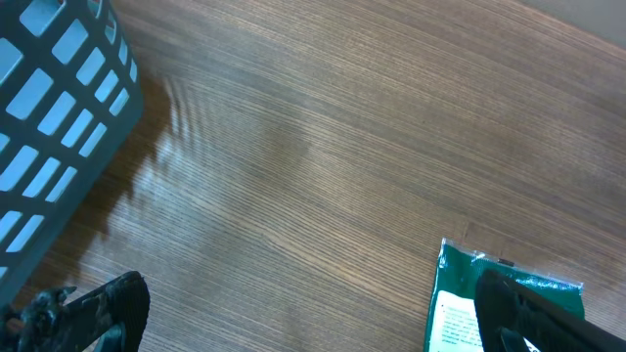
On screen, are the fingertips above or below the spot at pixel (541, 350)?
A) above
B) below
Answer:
A)
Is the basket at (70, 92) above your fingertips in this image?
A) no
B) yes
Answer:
B)
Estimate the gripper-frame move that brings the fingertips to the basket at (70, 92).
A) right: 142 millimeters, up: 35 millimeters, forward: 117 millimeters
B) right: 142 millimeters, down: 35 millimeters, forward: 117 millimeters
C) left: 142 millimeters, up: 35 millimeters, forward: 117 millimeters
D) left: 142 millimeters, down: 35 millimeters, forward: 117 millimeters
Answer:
C)
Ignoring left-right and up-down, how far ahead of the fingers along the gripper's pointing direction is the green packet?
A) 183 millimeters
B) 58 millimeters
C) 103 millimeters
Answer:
C)
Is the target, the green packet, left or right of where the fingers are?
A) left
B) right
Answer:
B)
